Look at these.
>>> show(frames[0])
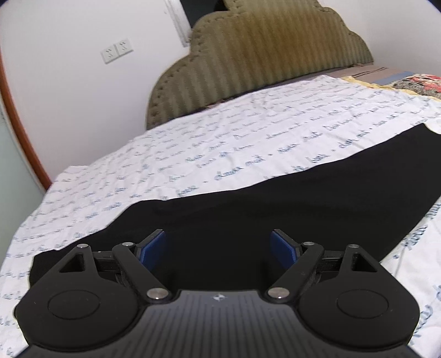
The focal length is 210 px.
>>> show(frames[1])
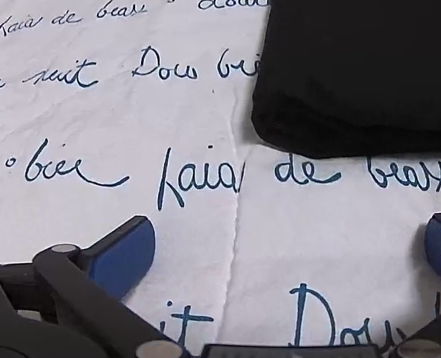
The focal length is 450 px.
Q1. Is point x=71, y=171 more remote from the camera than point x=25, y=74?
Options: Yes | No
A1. No

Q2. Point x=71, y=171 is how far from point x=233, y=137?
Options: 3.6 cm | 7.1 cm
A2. 7.1 cm

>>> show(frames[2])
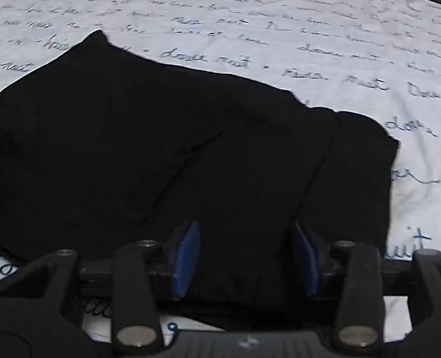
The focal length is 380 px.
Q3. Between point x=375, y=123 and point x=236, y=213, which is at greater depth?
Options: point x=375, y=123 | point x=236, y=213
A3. point x=375, y=123

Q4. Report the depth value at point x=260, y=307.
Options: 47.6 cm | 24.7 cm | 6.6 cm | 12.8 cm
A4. 12.8 cm

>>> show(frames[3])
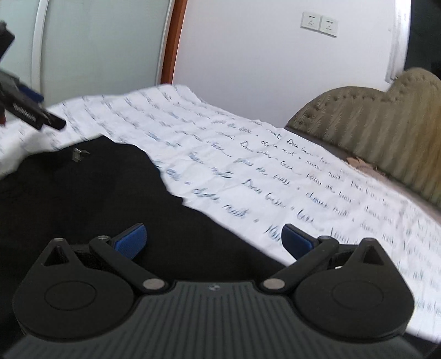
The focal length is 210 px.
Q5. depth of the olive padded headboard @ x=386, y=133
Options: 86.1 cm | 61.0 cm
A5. 61.0 cm

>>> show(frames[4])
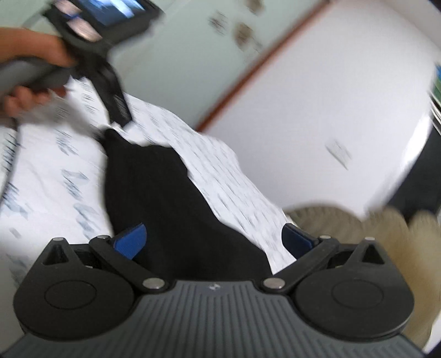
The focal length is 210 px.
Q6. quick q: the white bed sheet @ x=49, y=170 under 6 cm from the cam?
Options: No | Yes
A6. No

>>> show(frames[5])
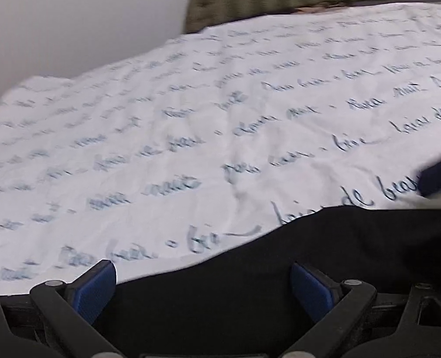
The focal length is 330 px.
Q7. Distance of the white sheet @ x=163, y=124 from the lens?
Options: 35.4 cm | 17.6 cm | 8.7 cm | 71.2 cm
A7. 35.4 cm

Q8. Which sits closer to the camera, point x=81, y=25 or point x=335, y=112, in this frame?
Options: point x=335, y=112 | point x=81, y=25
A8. point x=335, y=112

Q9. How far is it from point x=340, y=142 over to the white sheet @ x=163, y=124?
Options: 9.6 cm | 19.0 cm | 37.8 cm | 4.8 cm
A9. 19.0 cm

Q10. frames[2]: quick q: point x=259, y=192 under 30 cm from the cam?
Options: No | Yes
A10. Yes

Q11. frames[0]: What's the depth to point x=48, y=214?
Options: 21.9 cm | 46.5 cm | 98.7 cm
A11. 46.5 cm

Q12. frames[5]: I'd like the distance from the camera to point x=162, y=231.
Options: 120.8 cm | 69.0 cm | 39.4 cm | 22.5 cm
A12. 22.5 cm

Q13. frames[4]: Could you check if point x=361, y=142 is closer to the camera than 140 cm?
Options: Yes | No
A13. Yes

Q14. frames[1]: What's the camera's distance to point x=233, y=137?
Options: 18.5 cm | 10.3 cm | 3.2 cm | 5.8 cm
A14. 18.5 cm

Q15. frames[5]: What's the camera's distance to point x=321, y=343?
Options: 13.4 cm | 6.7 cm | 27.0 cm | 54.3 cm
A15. 6.7 cm

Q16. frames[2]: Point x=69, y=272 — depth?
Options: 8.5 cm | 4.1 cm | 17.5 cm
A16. 8.5 cm

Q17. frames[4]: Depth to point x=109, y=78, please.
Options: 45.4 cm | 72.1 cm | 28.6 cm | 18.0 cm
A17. 18.0 cm

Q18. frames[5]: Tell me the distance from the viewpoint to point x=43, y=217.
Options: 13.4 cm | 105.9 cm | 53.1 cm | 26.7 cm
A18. 26.7 cm

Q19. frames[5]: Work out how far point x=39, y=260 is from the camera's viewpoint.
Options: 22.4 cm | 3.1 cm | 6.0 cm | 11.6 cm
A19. 22.4 cm

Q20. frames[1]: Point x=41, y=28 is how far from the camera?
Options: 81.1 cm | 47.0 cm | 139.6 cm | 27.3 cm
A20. 27.3 cm

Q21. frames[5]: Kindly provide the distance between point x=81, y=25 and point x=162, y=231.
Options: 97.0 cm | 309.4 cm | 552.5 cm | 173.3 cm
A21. 97.0 cm

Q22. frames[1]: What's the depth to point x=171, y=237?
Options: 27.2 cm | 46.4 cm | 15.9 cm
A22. 15.9 cm

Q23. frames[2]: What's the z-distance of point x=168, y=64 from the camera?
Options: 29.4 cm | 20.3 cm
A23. 29.4 cm

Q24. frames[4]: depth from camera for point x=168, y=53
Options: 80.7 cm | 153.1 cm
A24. 80.7 cm

